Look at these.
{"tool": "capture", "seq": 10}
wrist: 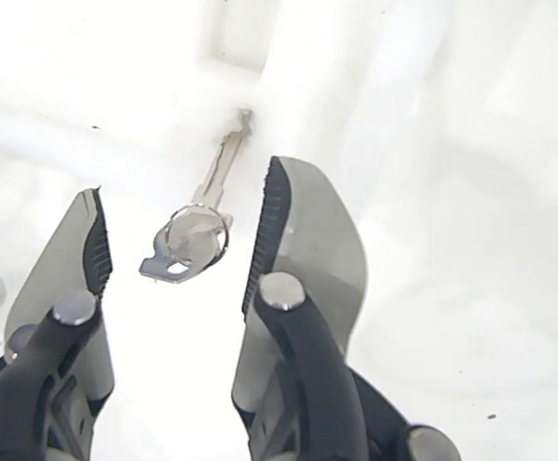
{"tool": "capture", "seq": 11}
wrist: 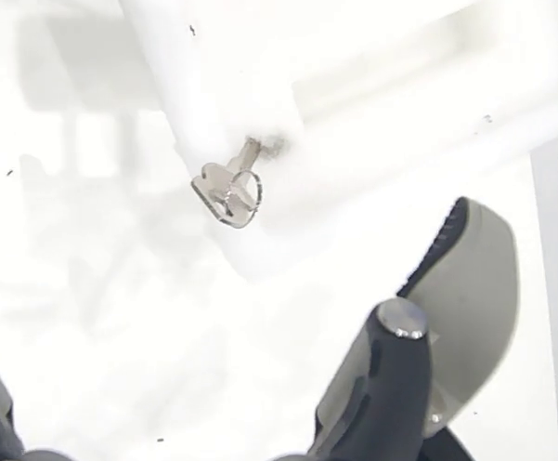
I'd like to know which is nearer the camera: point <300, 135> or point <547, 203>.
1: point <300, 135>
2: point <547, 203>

1

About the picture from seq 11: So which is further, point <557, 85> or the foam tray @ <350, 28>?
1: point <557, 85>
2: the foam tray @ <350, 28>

1

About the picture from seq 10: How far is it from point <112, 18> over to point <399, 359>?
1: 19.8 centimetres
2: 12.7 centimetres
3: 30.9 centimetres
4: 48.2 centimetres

1

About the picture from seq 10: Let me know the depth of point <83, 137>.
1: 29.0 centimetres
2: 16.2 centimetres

2

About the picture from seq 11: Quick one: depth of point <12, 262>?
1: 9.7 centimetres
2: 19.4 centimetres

2

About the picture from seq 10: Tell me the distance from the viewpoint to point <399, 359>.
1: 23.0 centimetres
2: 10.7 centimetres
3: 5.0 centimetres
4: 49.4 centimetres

1

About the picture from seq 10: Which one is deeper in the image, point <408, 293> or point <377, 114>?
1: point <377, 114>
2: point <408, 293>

2

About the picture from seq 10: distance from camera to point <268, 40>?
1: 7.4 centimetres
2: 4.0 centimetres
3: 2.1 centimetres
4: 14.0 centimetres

4

